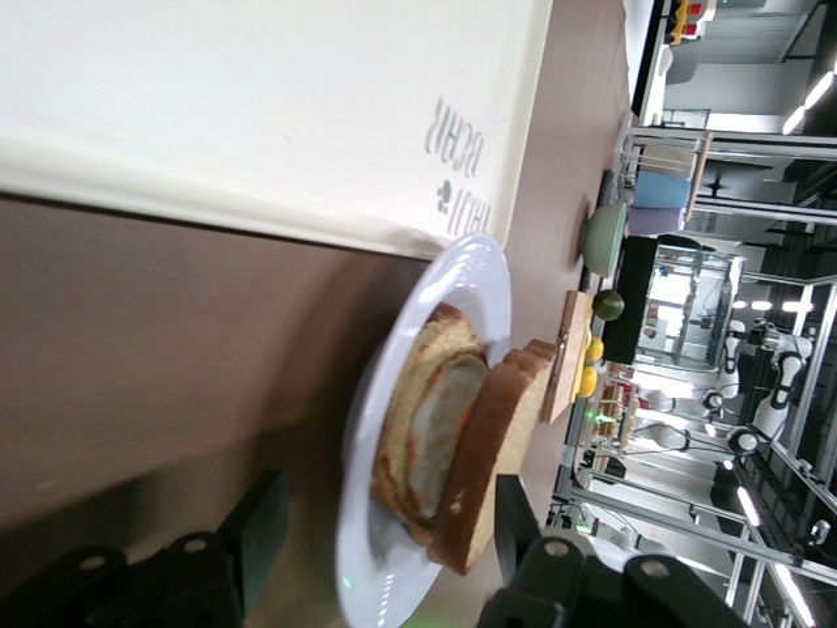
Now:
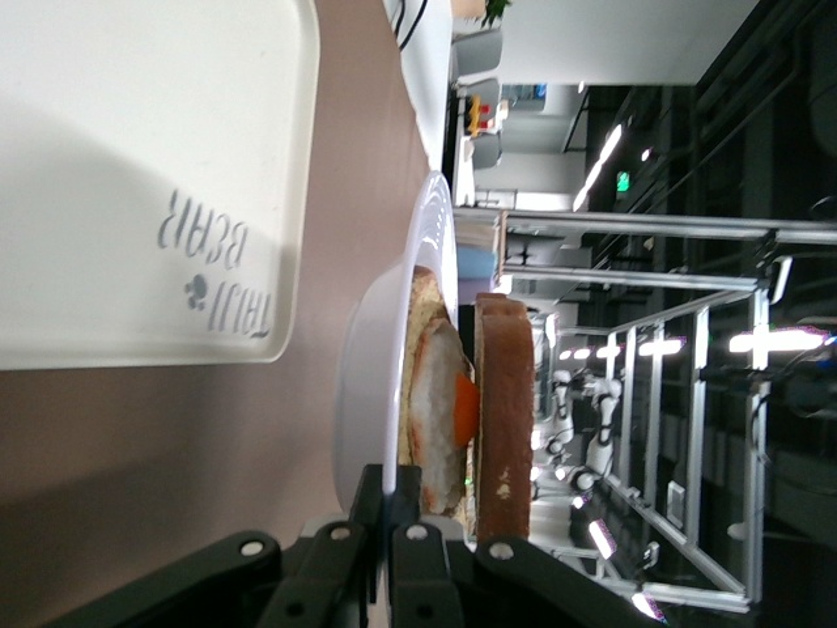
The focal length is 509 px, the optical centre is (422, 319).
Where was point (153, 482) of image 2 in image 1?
hidden
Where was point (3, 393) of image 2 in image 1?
[330, 265]
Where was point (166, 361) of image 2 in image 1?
[422, 256]
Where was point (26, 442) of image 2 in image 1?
[338, 309]
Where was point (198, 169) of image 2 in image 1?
[457, 77]
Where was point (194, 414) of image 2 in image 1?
hidden
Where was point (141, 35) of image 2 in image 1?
out of view
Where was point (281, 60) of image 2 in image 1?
out of view
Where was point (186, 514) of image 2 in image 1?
hidden
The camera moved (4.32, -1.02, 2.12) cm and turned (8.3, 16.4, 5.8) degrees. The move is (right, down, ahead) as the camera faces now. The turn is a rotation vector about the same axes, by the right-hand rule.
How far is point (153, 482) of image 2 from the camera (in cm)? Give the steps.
In image 1: hidden, so can't triangulate
Estimated depth ~ 24.2 cm
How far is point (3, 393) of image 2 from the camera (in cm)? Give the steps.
In image 1: (330, 265)
Lens distortion: small
With the camera's turn undone = (330, 265) rotated by (-8.3, -16.4, -5.8) degrees = (166, 356)
Disparity in x = 166 - 3 = 163 px
Pixels from centre = 166 - 422 = -256 px
Depth = (focal length * move right - pixels from centre * move ahead) / disparity = (509 * 4.32 - (-256) * 2.12) / 163 = (2198.88 - (-542.72)) / 163 = 2741.6 / 163 = 16.8 cm
